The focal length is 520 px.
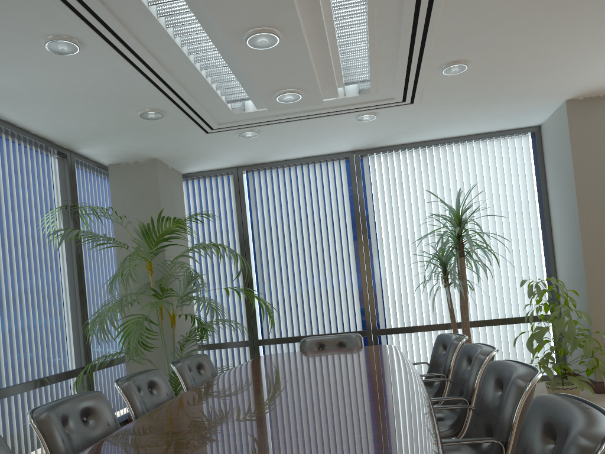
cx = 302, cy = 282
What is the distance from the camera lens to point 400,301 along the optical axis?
6.55 metres

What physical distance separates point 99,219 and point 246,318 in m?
2.14

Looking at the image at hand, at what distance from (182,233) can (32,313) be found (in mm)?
2219

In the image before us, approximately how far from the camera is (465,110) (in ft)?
17.8

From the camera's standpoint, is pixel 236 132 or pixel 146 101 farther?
pixel 236 132

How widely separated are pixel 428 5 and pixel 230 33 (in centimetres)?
127

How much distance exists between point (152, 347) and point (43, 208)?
1.75 meters

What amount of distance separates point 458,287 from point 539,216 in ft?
4.76

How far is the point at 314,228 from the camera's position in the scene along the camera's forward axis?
22.2 ft

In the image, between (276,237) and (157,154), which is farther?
(276,237)

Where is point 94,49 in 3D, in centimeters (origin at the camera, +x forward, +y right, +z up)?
(345, -138, 154)

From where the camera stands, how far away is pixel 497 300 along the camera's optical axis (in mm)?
6437

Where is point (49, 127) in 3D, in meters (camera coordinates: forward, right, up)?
(4.75, -2.31, 1.41)

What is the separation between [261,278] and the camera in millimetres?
6799

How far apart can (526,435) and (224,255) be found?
5.49m

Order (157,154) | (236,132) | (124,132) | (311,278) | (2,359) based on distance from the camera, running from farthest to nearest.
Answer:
(311,278) > (157,154) > (236,132) > (124,132) > (2,359)

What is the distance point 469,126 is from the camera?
19.7ft

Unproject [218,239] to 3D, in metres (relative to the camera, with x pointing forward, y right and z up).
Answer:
(6.92, -1.12, 0.58)

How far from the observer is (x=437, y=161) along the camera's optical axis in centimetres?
652

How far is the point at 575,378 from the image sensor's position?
491 centimetres

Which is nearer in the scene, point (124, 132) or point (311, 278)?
point (124, 132)

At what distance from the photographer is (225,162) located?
21.4 feet

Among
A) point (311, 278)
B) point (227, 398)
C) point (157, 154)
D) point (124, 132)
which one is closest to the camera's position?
point (227, 398)
